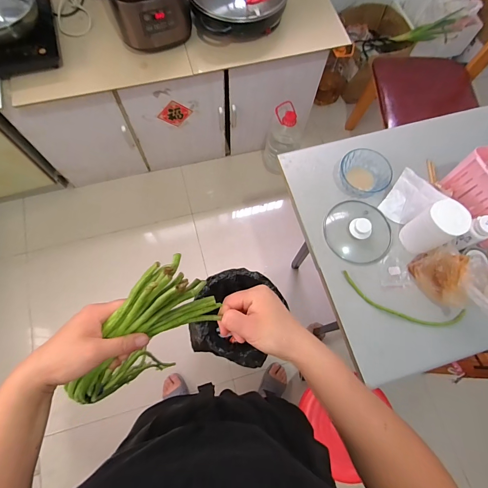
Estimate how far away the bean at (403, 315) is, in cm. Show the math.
Opposite edges: (343, 274), (465, 314)
True span ~ 28.5 cm
Span in the image = sqrt((465 - 343)**2 + (314 - 274)**2) = 128 px
Focal length ~ 310 px
Depth = focal length * true span / span in the image = 310 * 28.5 / 128 = 69.0 cm
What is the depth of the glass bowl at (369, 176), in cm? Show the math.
Opposite edges: (339, 172), (392, 172)
True span ~ 13.5 cm
Span in the image = 392 - 339 = 53 px
Depth = focal length * true span / span in the image = 310 * 13.5 / 53 = 79.0 cm
